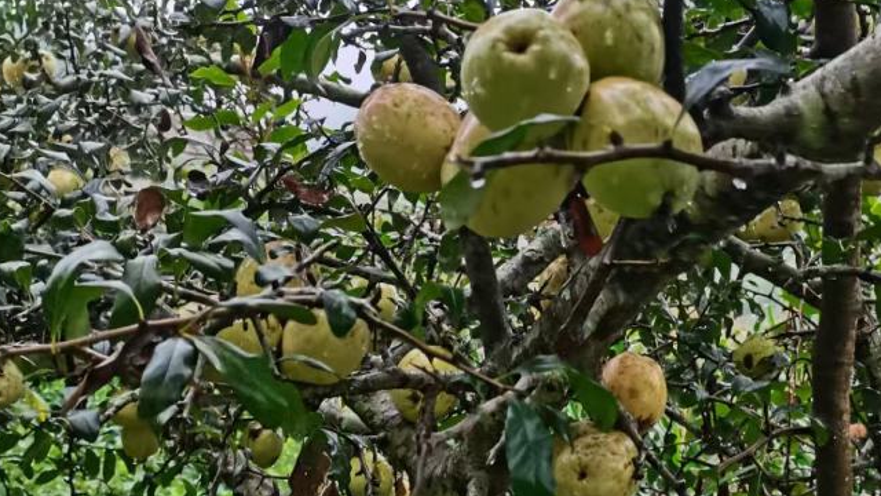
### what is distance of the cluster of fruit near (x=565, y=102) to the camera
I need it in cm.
Approx. 61.1 cm.

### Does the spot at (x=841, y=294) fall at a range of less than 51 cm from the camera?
No.

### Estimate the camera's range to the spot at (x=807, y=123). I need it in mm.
Approx. 636 mm.

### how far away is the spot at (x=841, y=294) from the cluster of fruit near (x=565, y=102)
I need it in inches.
Approx. 12.3 in.

